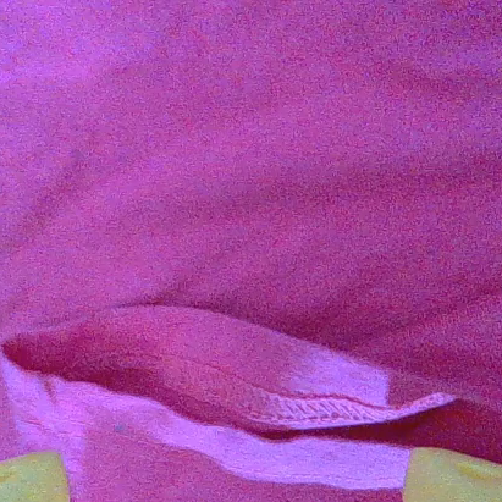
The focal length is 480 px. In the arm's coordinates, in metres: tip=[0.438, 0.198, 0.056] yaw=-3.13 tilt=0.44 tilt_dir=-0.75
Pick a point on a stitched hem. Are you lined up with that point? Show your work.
Stitched hem: at (305, 403)
Spot straight below the gripper: (263, 428)
Offset right in the image ≈ 0.010 m
Offset up in the image ≈ 0.007 m
Image right, in the arm's axes = (cos(yaw), sin(yaw)) = (cos(-3.13), sin(-3.13)) = (-1.000, -0.012)
Image up, in the arm's axes = (-sin(yaw), cos(yaw)) = (0.012, -1.000)
Move = offset right * image right + offset up * image up = 0.010 * (-1.000, -0.012) + 0.007 * (0.012, -1.000) = (-0.010, -0.007) m
Goal = tip + move = (0.438, 0.198) + (-0.010, -0.007) = (0.428, 0.191) m
Length of the move = sqrt((-0.010)^2 + (-0.007)^2) = 0.012 m
Lined up (within 0.02 m)? 0.012 < 0.02, so yes
